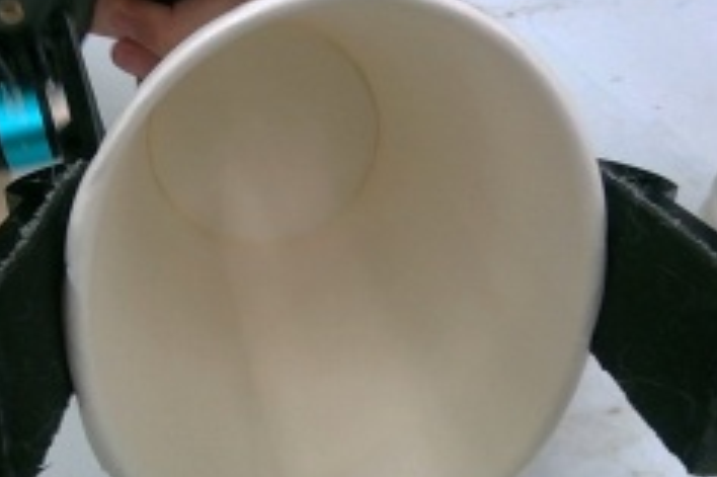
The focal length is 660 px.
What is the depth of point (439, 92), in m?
0.110
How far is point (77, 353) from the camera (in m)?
0.088
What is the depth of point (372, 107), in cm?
14.1
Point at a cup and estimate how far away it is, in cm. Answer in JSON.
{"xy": [320, 284], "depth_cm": 14.1}
